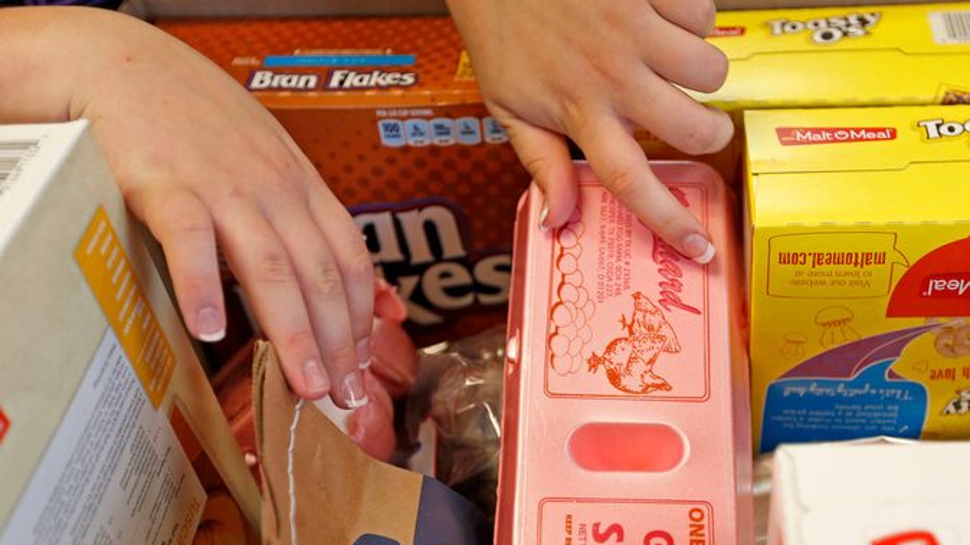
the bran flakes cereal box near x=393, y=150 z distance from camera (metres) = 0.806
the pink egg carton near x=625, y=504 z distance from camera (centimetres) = 64.8
